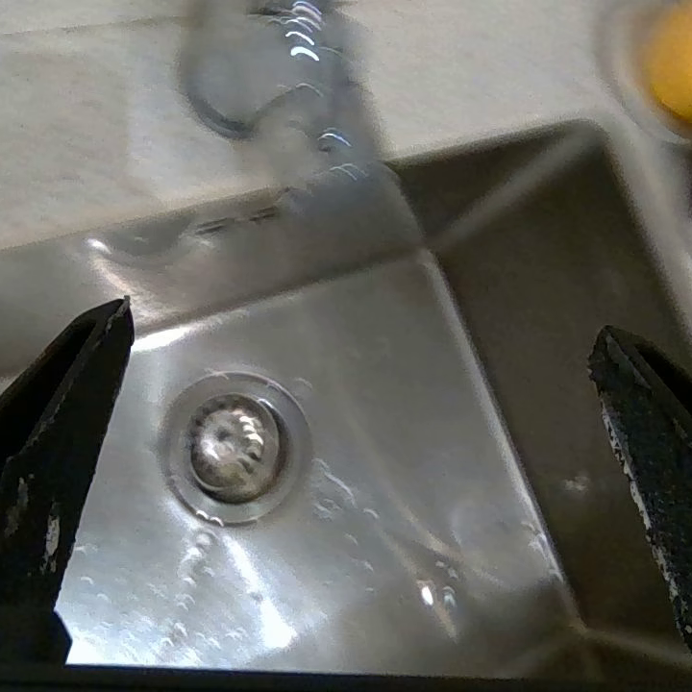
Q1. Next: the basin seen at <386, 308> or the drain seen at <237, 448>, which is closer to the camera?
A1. The drain

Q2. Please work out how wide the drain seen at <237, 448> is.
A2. 119 mm

